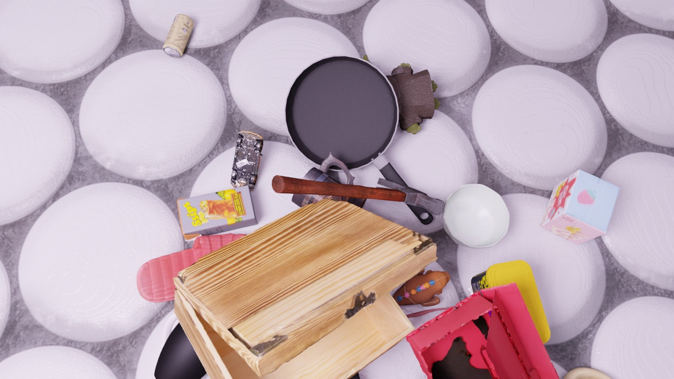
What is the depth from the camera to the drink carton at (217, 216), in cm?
84.3
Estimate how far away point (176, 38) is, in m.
0.938
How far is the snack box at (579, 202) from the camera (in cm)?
86.2
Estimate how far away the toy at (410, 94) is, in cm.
91.9
